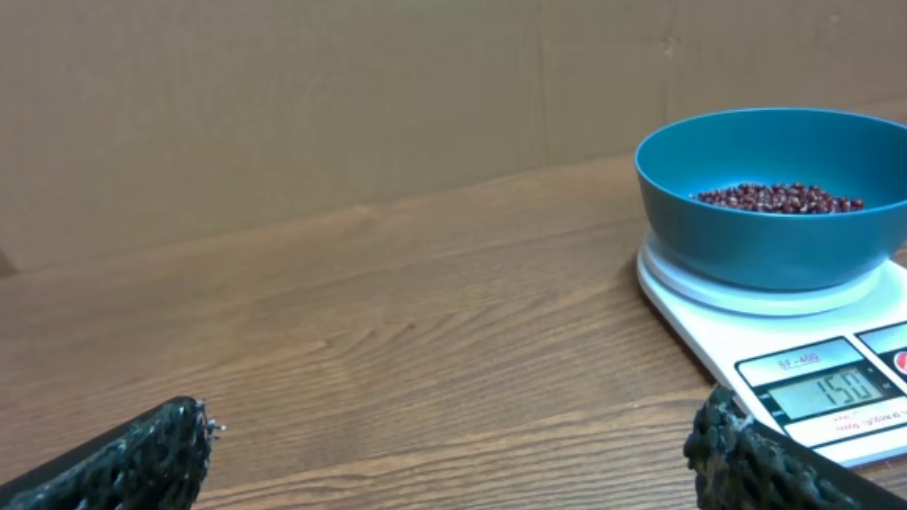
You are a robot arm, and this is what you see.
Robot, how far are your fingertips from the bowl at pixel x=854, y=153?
0.383 metres
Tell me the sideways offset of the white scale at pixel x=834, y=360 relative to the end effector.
0.206 metres to the right
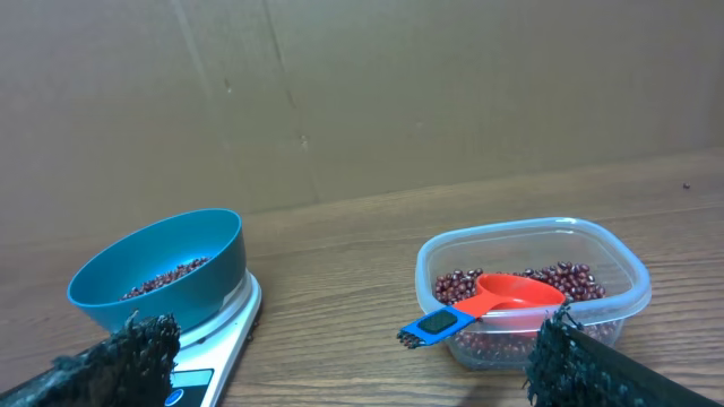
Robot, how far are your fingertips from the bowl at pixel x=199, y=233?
0.403 metres
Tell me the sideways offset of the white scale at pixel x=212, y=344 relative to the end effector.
0.141 metres to the left
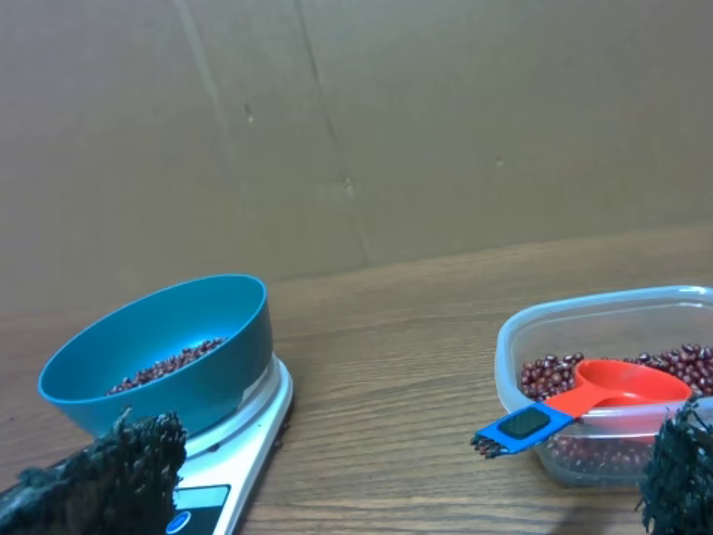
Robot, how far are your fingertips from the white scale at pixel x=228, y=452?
0.306 metres
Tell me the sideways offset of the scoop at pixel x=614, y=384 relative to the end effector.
0.112 metres to the right
